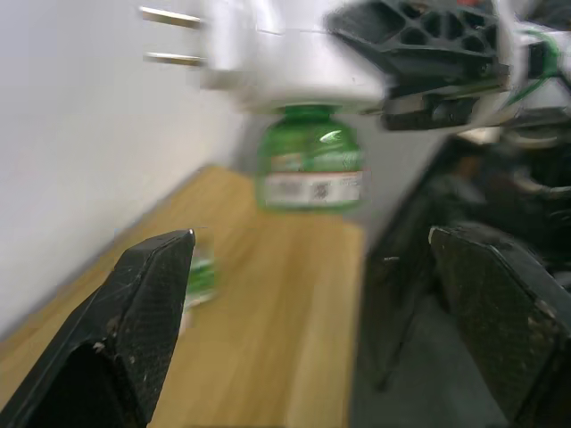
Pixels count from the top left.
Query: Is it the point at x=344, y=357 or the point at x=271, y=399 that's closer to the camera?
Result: the point at x=271, y=399
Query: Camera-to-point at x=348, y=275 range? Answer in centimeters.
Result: 50 centimetres
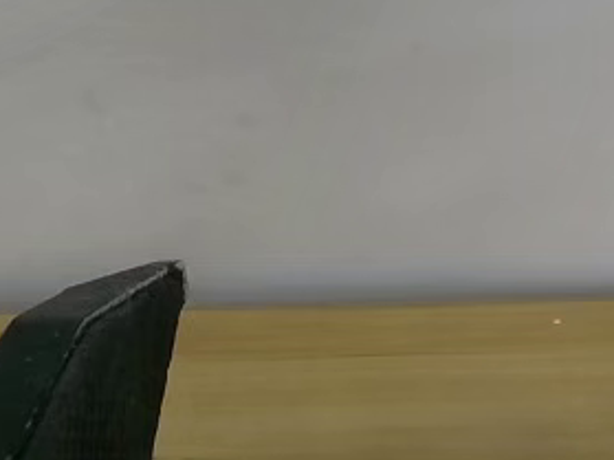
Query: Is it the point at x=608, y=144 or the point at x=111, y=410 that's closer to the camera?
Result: the point at x=111, y=410
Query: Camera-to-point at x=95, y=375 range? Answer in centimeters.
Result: 8 centimetres
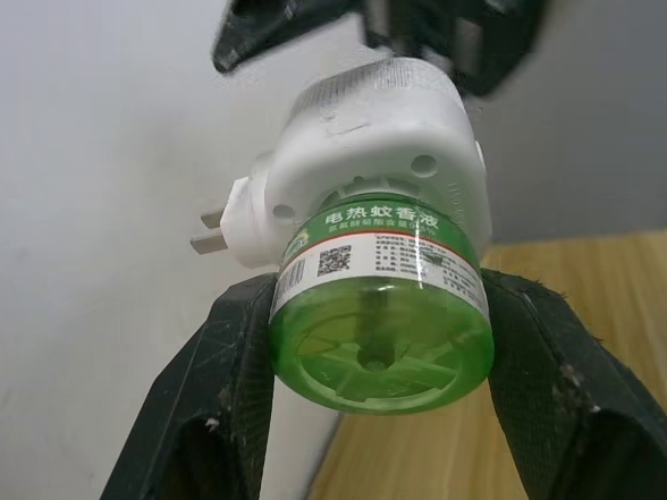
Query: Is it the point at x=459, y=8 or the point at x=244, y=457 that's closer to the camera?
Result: the point at x=244, y=457
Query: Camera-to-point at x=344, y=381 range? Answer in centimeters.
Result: 8 centimetres
